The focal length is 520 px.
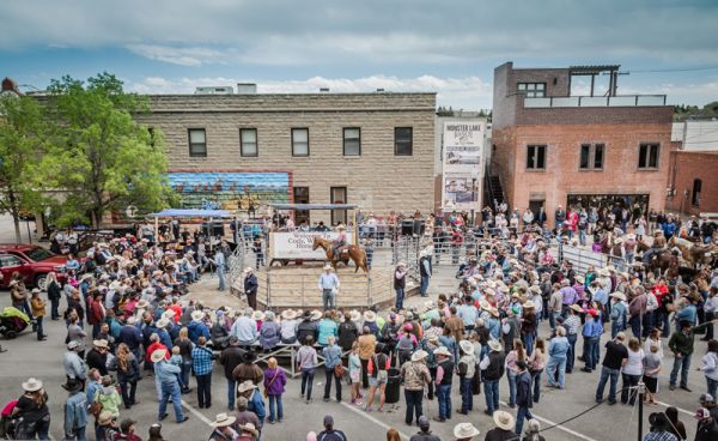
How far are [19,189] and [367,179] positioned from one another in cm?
1720

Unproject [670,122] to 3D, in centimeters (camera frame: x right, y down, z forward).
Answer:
(1813, -567, 3016)

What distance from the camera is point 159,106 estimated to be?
29500 millimetres

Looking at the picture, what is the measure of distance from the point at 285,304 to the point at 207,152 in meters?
15.7

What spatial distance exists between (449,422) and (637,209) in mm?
25183

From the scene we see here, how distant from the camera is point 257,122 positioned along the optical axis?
29.7m

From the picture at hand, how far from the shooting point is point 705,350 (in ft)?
47.5

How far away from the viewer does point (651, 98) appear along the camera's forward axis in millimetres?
30156

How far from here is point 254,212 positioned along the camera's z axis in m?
29.3

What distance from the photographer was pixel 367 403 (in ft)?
37.3

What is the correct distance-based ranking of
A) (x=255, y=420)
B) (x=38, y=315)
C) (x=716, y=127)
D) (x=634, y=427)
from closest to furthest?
(x=255, y=420) → (x=634, y=427) → (x=38, y=315) → (x=716, y=127)

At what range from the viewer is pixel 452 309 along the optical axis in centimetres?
1255

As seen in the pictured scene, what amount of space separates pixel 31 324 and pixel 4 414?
7884mm

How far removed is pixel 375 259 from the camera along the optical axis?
80.8ft

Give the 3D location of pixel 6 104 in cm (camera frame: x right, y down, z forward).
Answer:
(-1591, -521, 2341)

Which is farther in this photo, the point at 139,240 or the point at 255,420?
the point at 139,240

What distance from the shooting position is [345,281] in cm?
1969

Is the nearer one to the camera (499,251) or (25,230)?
(499,251)

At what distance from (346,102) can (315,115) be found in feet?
6.33

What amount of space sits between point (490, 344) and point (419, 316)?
2.99 metres

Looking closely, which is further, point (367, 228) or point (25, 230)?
point (25, 230)

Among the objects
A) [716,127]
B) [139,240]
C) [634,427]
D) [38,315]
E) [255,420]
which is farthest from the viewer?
[716,127]

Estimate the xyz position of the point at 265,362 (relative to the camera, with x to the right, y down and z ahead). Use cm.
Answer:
(-237, 358, 1311)
